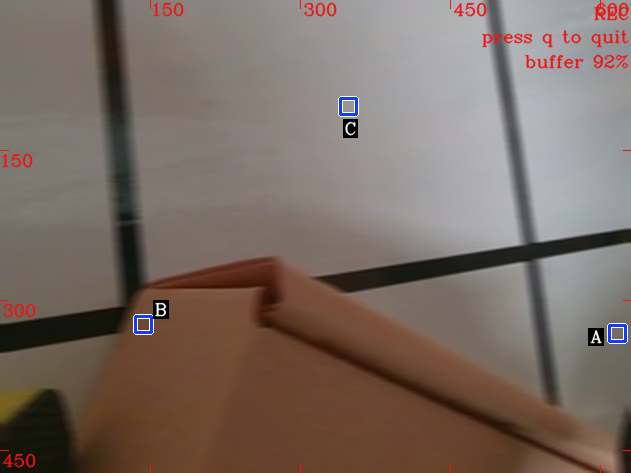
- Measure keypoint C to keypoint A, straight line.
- Approx. 4.1in
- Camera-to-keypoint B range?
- Approx. 4.2in
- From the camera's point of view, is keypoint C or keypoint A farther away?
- Keypoint A
